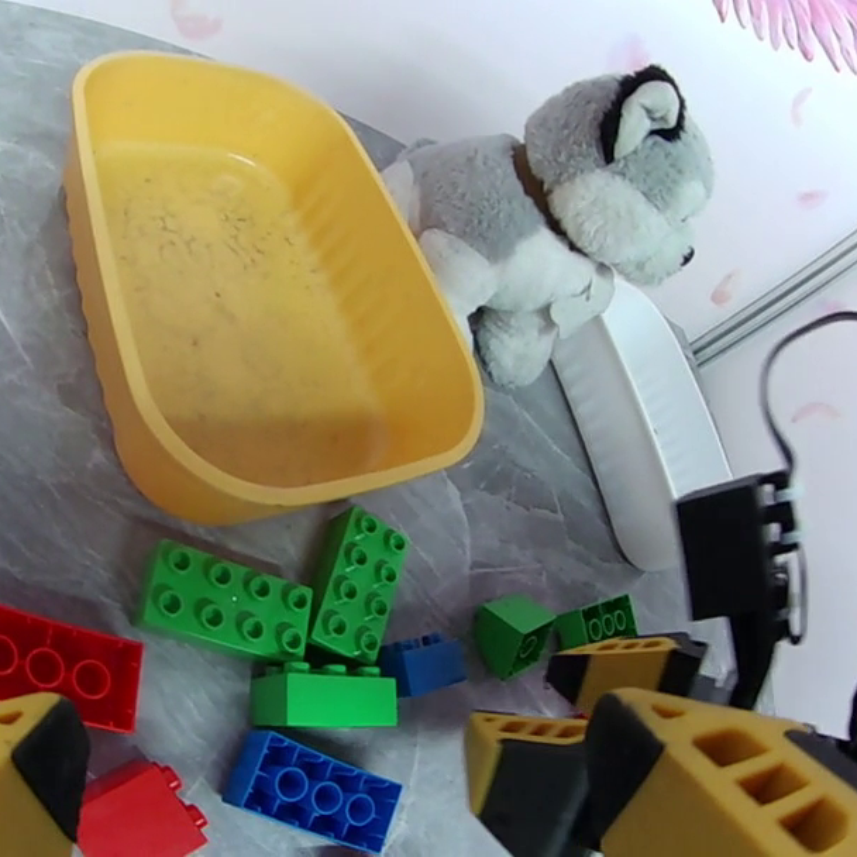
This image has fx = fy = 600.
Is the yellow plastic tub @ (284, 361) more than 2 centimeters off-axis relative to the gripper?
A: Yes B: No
A
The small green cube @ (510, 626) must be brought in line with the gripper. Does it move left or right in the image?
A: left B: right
A
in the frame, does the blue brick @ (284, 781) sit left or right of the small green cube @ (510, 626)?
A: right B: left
B
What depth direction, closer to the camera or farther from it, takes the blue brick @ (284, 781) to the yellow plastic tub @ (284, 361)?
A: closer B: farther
B
